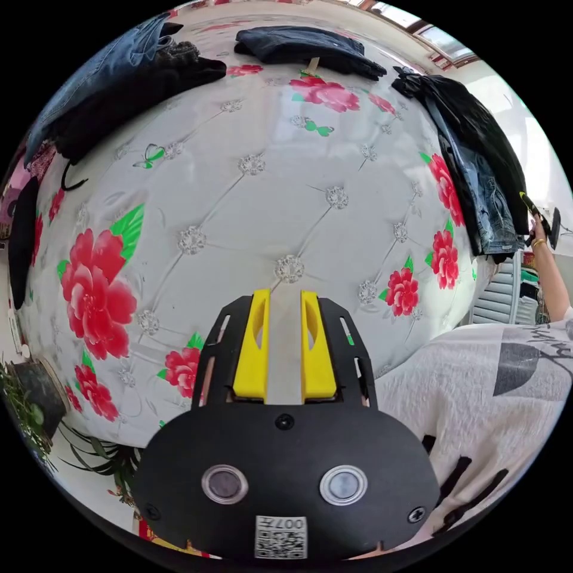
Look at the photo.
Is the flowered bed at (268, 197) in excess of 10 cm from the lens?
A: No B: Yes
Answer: B: Yes
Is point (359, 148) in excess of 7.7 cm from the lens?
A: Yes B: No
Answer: A: Yes
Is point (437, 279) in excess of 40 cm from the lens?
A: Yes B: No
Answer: B: No
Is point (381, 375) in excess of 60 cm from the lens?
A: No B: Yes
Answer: A: No
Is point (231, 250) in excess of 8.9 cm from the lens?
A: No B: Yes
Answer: B: Yes
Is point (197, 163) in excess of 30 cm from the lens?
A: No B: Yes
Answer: A: No
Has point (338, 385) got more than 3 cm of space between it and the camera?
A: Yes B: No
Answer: A: Yes
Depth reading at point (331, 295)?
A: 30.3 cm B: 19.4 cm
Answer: B: 19.4 cm
